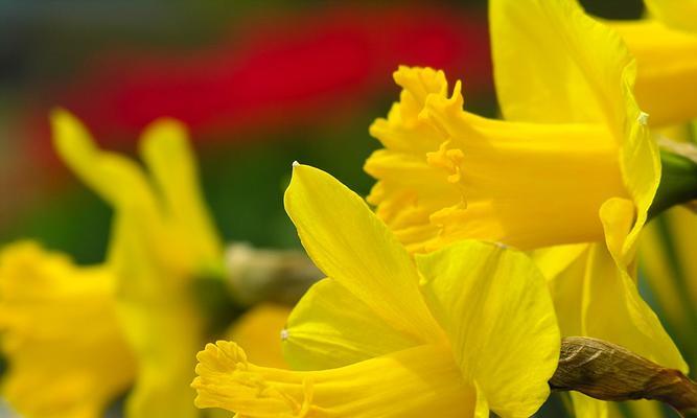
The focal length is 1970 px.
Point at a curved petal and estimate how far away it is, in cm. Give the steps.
Pixel: (357, 252)
Edges: (293, 170), (435, 340)
Size in the image = sqrt((435 - 293)^2 + (340 - 170)^2) = 222 px
True size ≈ 3.7 cm
Distance from the camera = focal length * true size / size in the image = 1970 * 3.7 / 222 = 32.8 cm
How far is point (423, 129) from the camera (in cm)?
35.7
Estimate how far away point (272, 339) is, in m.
0.467
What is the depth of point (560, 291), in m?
0.366
